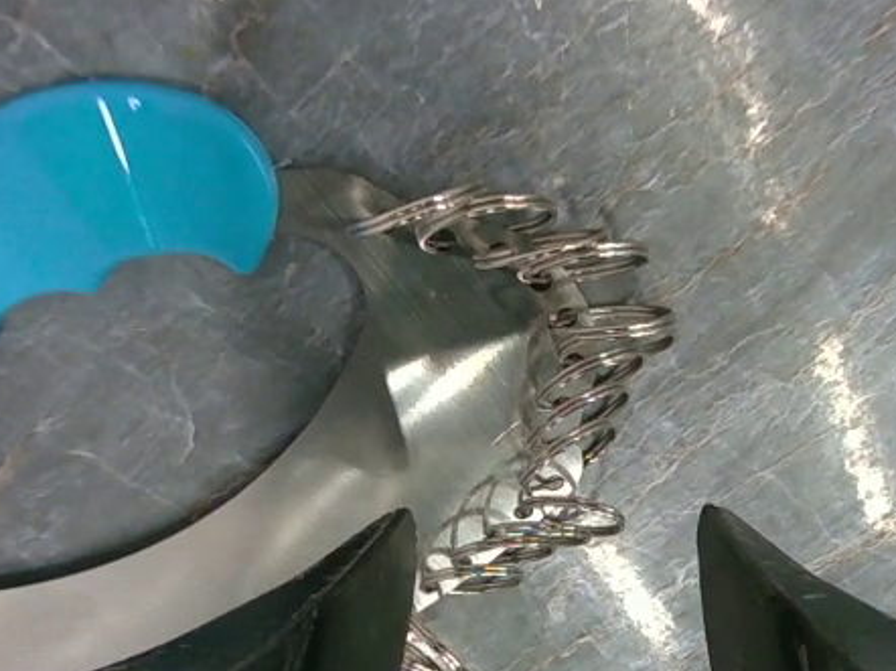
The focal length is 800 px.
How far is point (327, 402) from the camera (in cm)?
15.0
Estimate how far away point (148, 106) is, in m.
0.113
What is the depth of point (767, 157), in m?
0.136
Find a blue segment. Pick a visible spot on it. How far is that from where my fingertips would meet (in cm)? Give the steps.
Where the fingertips would meet: pixel (554, 520), depth ≈ 14.9 cm
Blue segment: pixel (80, 179), depth ≈ 11.7 cm
Forward = object depth - fingertip depth = 11.7 - 14.9 = -3.2 cm
Right of the fingertips ≈ -7.0 cm
Down from the fingertips ≈ -5.4 cm
Distance = √(forward² + right² + down²) = √((-3.2)² + (-7.0)² + (-5.4)²) = 9.4 cm
